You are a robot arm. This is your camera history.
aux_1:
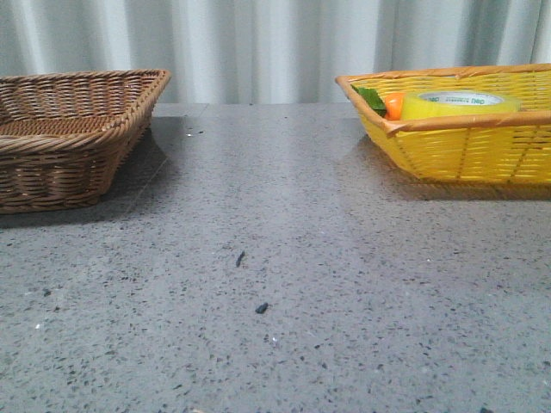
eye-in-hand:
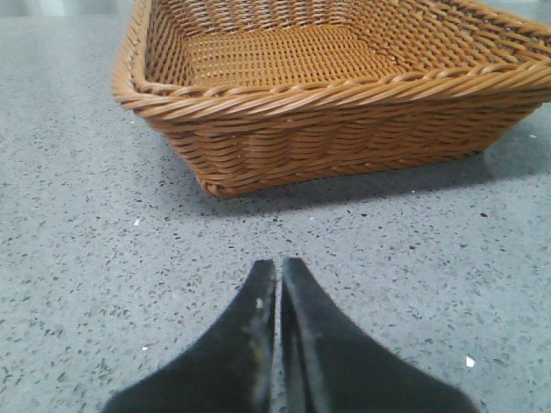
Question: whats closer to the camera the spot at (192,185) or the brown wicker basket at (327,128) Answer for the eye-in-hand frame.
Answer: The brown wicker basket at (327,128).

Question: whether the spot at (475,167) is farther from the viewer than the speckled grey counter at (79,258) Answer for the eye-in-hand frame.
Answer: Yes.

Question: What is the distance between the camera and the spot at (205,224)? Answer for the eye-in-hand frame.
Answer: ~0.204 metres.

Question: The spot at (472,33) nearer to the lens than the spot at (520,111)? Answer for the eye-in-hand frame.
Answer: No.

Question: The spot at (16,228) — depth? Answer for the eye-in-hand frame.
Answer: ~0.203 metres.

